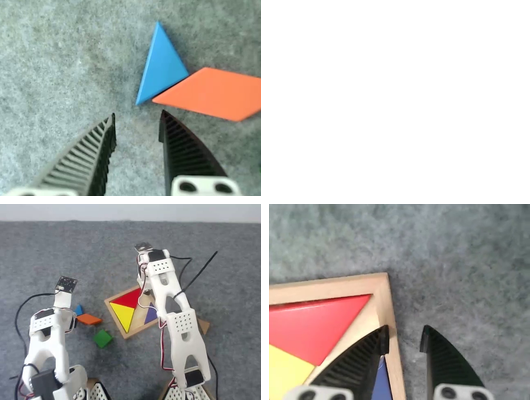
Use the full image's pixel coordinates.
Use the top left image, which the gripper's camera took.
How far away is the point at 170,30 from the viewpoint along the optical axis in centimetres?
11.7

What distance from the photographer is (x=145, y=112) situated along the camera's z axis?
12.8 cm

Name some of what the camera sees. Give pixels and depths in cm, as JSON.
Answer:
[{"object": "orange parallelogram", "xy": [222, 93], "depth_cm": 11.2}, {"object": "blue triangle", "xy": [161, 67], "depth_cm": 11.3}]

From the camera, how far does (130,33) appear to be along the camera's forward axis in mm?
119

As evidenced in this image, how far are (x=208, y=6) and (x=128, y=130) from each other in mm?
83

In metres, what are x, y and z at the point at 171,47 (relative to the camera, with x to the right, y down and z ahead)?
(0.022, -0.026, 0.111)

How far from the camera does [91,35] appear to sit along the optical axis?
12.1 centimetres

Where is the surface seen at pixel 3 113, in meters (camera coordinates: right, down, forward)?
(-0.080, 0.010, 0.137)

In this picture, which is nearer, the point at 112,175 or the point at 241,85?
the point at 241,85

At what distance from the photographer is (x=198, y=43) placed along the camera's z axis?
11.7 centimetres

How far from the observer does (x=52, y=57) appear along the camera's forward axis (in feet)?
0.412

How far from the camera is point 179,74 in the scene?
0.113 m

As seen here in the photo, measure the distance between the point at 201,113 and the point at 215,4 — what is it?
60 mm

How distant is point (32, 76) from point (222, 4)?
11.5 centimetres

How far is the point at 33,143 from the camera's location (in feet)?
0.461

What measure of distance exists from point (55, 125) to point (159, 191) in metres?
0.079
